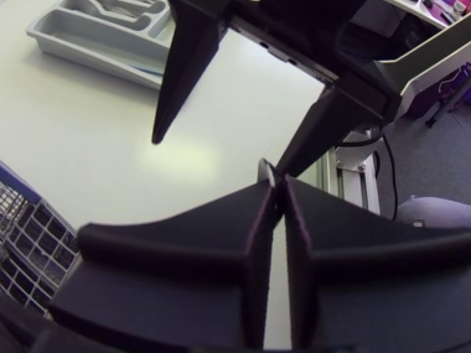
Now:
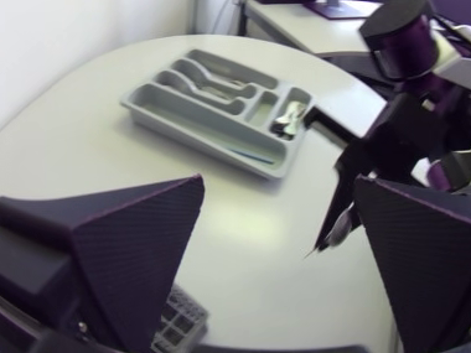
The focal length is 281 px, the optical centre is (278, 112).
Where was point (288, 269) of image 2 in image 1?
[193, 192]
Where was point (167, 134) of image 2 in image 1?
[72, 58]
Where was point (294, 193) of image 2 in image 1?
[200, 109]
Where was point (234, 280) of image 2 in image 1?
[137, 207]
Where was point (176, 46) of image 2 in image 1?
out of view
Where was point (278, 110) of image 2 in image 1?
hidden
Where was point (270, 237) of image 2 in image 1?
[174, 157]
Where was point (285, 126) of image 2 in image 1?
hidden
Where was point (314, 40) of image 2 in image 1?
out of view
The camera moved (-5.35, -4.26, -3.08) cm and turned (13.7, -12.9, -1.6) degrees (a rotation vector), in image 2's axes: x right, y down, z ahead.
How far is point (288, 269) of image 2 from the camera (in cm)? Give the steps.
In image 1: (193, 192)
Lens distortion: too large to triangulate
Depth by eye: about 36.9 cm
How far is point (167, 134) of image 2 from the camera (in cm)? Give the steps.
In image 1: (72, 58)
Lens distortion: too large to triangulate
Depth by eye: about 51.4 cm
